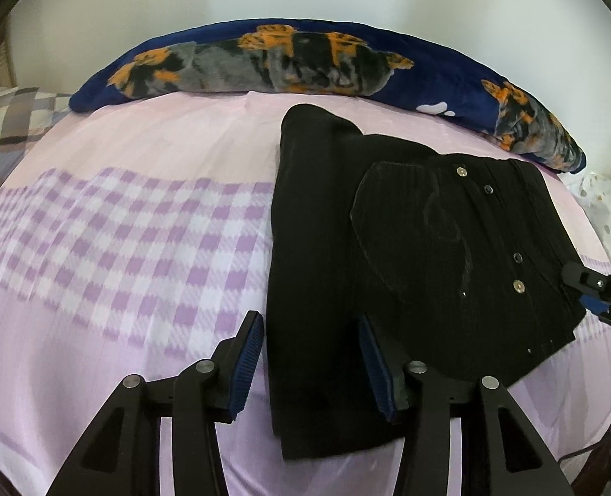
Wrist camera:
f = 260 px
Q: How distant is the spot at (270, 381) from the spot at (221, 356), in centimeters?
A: 3.5 cm
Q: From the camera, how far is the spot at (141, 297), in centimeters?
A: 12.8 cm
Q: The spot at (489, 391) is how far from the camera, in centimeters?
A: 5.5 cm
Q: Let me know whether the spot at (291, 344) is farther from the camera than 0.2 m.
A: No
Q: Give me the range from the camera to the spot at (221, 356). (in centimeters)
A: 8.3 cm
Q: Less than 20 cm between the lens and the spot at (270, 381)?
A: Yes
